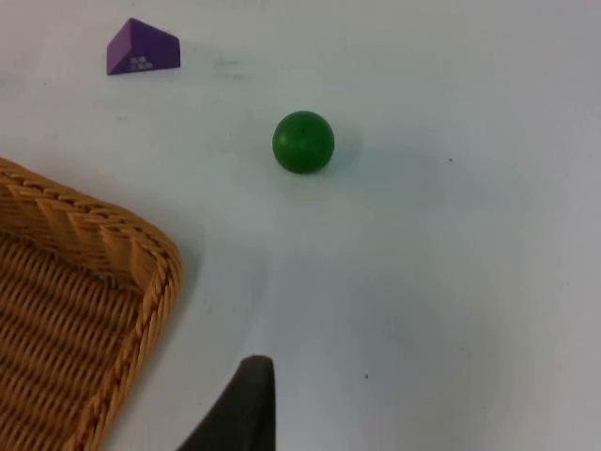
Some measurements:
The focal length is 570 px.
point (172, 336) distance to camera: 38.4 cm
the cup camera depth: Not in frame
pixel of the triangular block: (142, 46)
